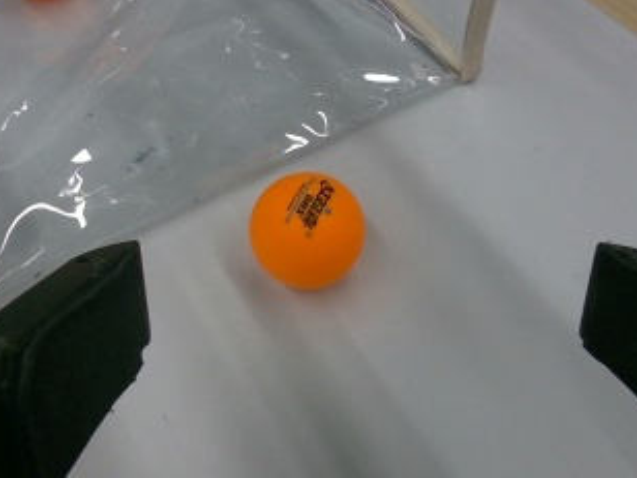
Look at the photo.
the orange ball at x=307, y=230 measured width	0.04 metres
